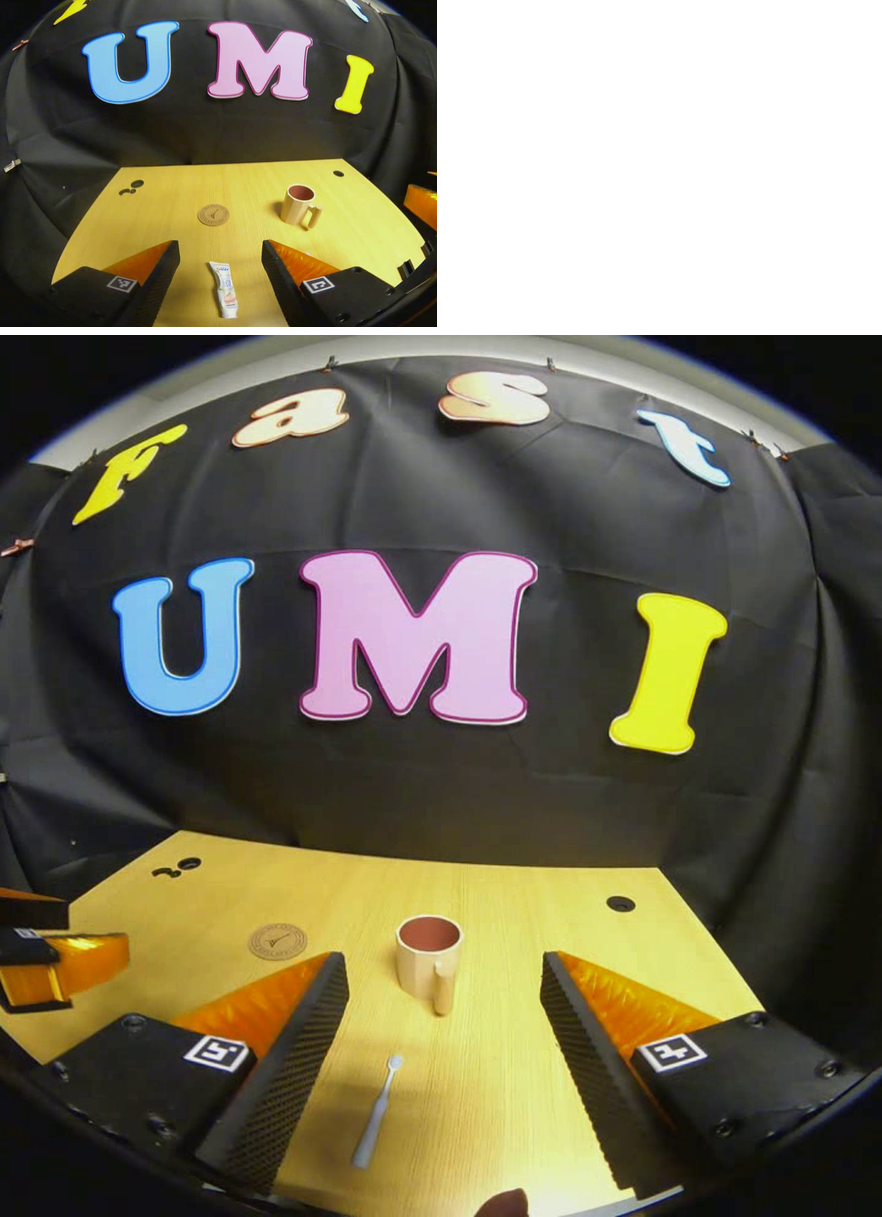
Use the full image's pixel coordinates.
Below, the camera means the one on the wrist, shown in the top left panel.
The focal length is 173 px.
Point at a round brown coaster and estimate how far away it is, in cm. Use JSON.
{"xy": [213, 214], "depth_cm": 48.6}
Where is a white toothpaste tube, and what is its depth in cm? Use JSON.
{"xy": [224, 288], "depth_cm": 26.3}
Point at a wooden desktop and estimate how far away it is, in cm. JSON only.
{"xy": [178, 206], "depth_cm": 51.4}
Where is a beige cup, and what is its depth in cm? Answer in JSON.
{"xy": [298, 204], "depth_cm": 39.5}
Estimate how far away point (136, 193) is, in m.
0.550
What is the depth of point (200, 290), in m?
0.269
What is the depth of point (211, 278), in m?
0.300
